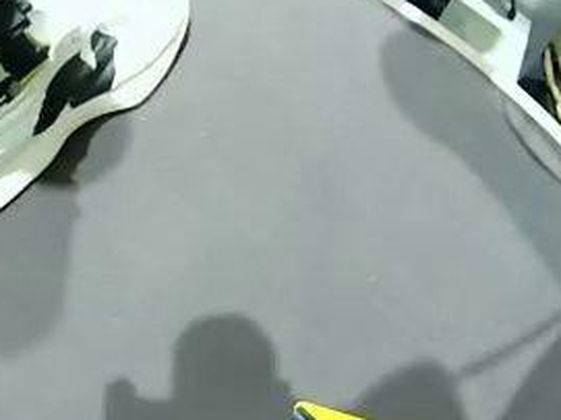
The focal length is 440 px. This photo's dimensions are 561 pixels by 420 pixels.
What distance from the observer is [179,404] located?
10.87 inches

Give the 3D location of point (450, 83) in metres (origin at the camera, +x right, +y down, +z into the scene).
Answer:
(0.196, -0.139, 0.452)

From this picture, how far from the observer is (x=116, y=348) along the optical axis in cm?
28.2

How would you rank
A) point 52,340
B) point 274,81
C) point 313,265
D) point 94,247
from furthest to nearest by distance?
point 274,81 → point 313,265 → point 94,247 → point 52,340

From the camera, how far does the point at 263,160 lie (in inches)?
14.33

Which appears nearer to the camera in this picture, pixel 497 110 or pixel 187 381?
pixel 187 381

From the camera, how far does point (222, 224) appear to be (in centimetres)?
33.5

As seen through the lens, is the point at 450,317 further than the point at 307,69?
No

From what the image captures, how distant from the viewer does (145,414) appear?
0.268 metres

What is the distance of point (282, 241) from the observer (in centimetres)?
33.9

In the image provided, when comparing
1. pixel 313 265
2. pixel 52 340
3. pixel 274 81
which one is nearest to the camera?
pixel 52 340

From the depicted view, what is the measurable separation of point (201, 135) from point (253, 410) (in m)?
0.223

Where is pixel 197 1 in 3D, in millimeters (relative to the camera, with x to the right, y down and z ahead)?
(-76, -228, 433)

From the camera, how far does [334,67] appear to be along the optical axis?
42.3cm

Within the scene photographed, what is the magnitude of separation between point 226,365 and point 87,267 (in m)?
0.126

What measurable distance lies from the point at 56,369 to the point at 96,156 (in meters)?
0.176

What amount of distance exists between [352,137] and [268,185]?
0.316 ft

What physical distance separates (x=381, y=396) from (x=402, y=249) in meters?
0.118

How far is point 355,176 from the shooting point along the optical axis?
375 millimetres

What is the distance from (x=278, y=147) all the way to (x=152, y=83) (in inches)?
4.92

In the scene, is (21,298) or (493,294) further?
(493,294)

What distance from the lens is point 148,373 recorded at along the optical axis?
280mm

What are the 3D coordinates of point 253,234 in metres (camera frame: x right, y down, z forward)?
(-0.021, 0.019, 0.336)
